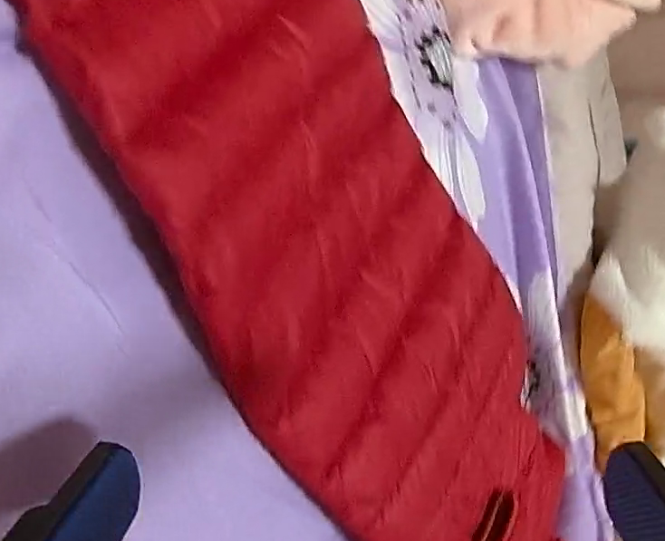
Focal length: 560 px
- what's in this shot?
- A red quilted piece of fabric, possibly part of a jacket, lies on light purple bedding with a floral print, with plush-looking items at the right and dark gripper tips at the bottom corners.
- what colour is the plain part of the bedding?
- light purple
- Range to the red quilted jacket at pixel x=232, y=122?
- About 15.9 centimetres.
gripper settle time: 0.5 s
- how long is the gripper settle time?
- The gripper settle time is 0.5 s.
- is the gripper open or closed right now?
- open
- Can you tell how far the spot at x=341, y=326 is from the camera?
- About 20.2 centimetres.
